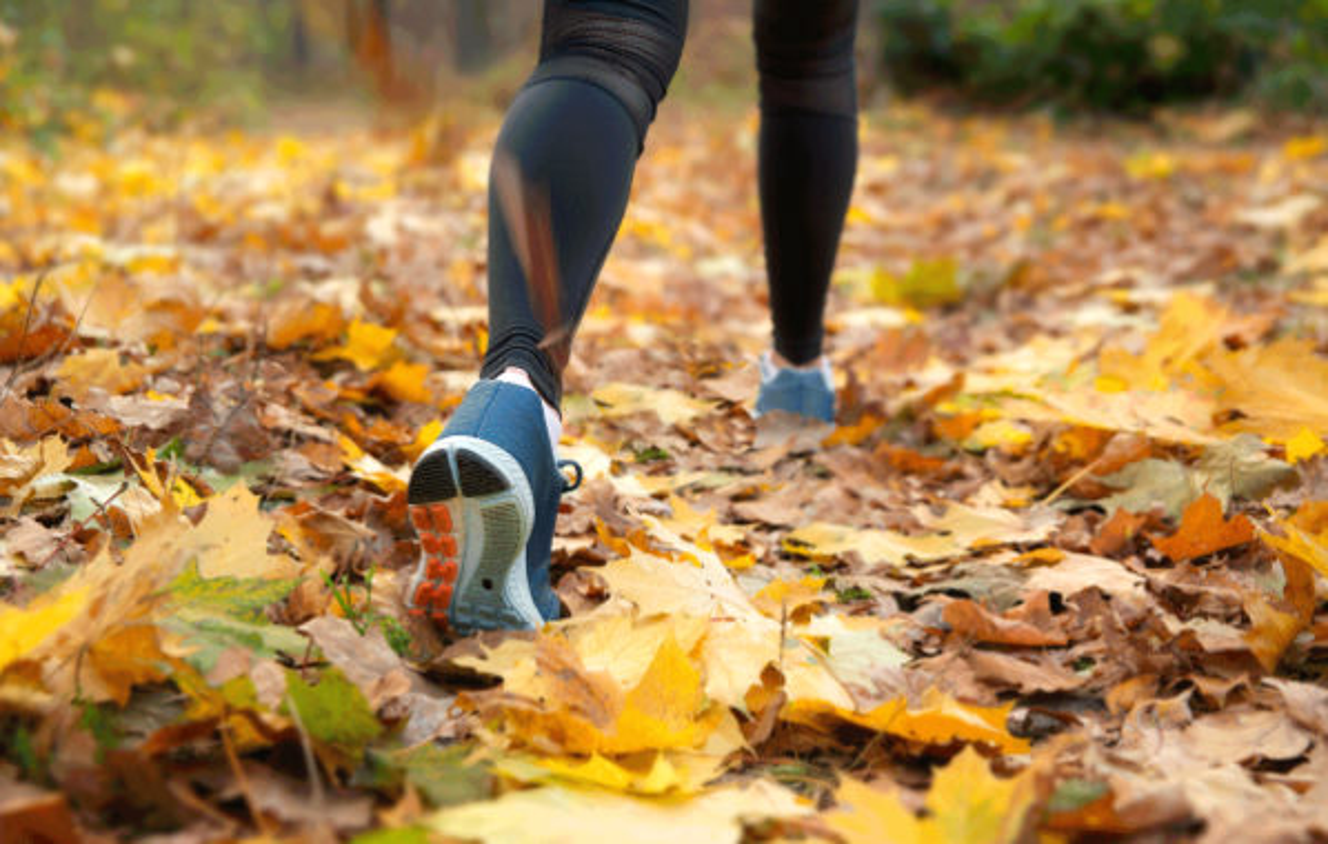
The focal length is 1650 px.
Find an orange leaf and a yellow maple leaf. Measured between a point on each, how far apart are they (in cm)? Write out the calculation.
Orange leaf: at (1204, 531), depth ≈ 168.7 cm
Yellow maple leaf: at (920, 720), depth ≈ 128.7 cm
Offset in the image plane ≈ 37.3 cm
Depth offset = 168.7 - 128.7 = 40.0 cm
Straight-line distance = sqrt(offset in the image plane^2 + depth offset^2) = sqrt(37.3^2 + 40.0^2) = 54.7 cm
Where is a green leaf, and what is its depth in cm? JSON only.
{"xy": [232, 636], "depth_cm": 126.1}
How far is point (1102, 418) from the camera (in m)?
2.002
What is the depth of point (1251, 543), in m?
1.688
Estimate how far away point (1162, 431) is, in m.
1.968
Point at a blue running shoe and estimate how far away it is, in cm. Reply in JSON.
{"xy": [487, 514], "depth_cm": 137.1}
